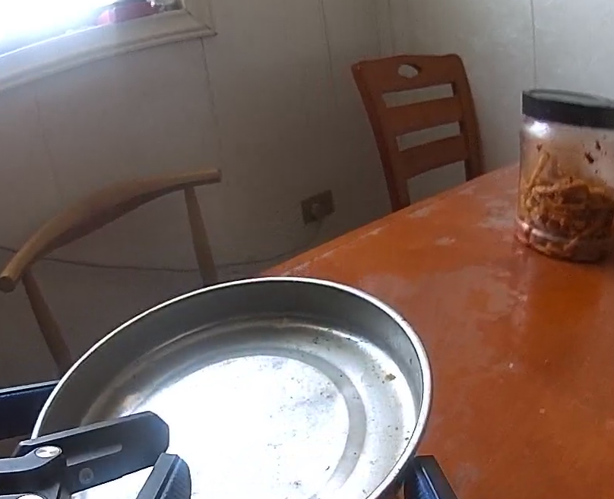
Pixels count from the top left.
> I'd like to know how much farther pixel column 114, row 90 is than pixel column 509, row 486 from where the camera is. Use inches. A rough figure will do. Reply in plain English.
By about 28 in.
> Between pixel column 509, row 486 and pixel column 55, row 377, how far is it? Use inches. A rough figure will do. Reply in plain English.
Around 39 in.
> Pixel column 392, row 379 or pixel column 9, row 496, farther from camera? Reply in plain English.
Pixel column 392, row 379 lies farther out.
